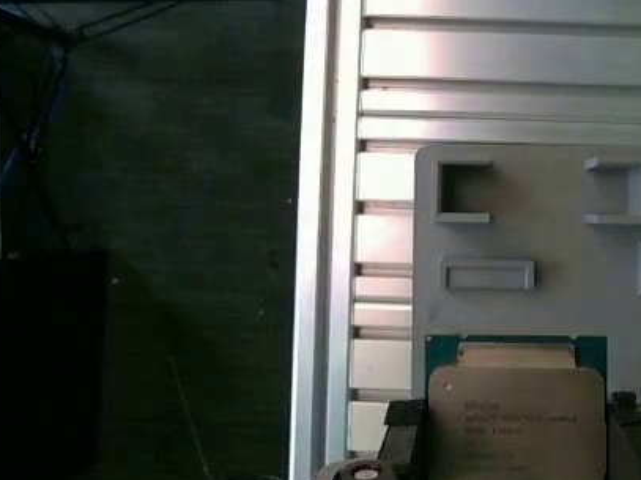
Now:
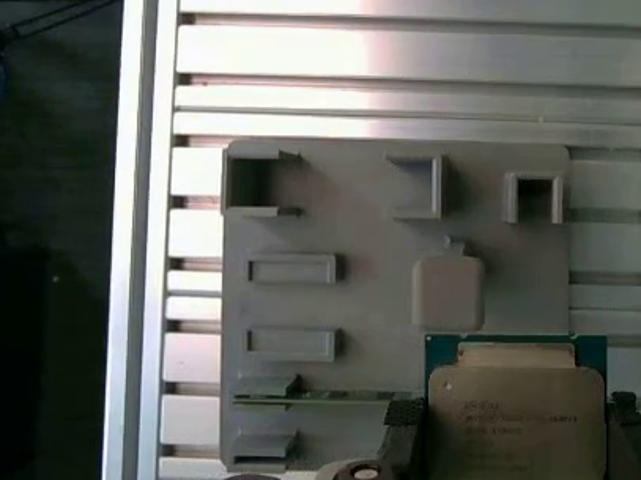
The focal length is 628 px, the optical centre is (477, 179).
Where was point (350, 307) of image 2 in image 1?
[542, 313]
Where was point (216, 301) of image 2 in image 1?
[405, 307]
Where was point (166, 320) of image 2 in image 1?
[351, 326]
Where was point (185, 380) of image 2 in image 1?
[370, 386]
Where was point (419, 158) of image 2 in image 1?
[624, 163]
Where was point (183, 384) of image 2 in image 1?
[367, 391]
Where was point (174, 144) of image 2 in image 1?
[358, 148]
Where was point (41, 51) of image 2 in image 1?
[100, 52]
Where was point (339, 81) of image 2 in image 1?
[525, 86]
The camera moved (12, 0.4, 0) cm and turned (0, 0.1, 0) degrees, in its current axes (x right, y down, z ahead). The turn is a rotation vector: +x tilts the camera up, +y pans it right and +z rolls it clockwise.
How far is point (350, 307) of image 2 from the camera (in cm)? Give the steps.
Match in image 1: (542, 313)
Lens distortion: small
Corrected for the turn = (542, 313) rotated by (0, -0.1, 0) degrees = (541, 313)
Disparity in x = 541 - 350 = 191 px
Pixels from centre = 541 - 477 = 64 px
Depth = (focal length · move right - pixels from centre · move ahead) / disparity = (628 · 12 - 64 · 0) / 191 = (7536 - 0) / 191 = 7536 / 191 = 39.5 cm
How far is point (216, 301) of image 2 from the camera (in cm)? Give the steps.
Match in image 1: (405, 307)
Lens distortion: small
Corrected for the turn = (405, 307) rotated by (0, -0.1, 0) degrees = (404, 307)
Disparity in x = 404 - 216 = 188 px
Pixels from centre = 404 - 477 = -73 px
Depth = (focal length · move right - pixels from centre · move ahead) / disparity = (628 · 12 - (-73) · 0) / 188 = (7536 - 0) / 188 = 7536 / 188 = 40.1 cm
